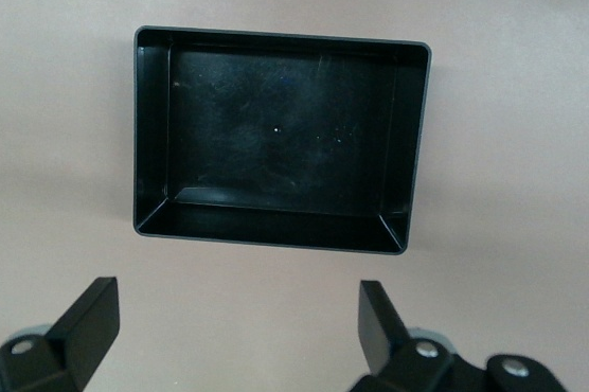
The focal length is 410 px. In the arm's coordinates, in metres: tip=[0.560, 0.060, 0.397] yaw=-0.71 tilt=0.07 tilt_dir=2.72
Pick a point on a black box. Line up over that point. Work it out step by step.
Black box: at (280, 141)
Going straight down, the gripper lands at: (277, 145)
Error right in the image ~ 0.004 m
Error up in the image ~ 0.005 m
Image right, in the arm's axes = (cos(yaw), sin(yaw)) = (cos(-0.71), sin(-0.71)) = (0.758, -0.652)
Image up, in the arm's axes = (-sin(yaw), cos(yaw)) = (0.652, 0.758)
Move = error right * image right + error up * image up = 0.004 * (0.758, -0.652) + 0.005 * (0.652, 0.758) = (0.006, 0.001) m
New position = tip + move = (0.560, 0.060) + (0.006, 0.001) = (0.566, 0.061) m
Length of the move = sqrt(0.006**2 + 0.001**2) = 0.006 m
Lined up already (within 0.02 m)? 0.006 < 0.02, so yes
